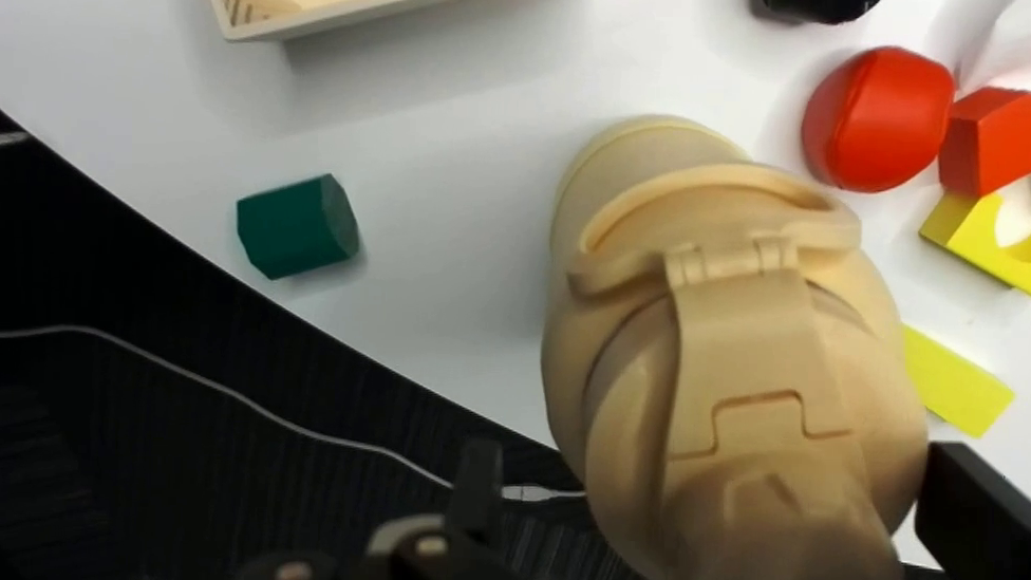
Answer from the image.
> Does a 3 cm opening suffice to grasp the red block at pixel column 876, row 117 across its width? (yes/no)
no
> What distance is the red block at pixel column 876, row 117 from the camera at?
310 mm
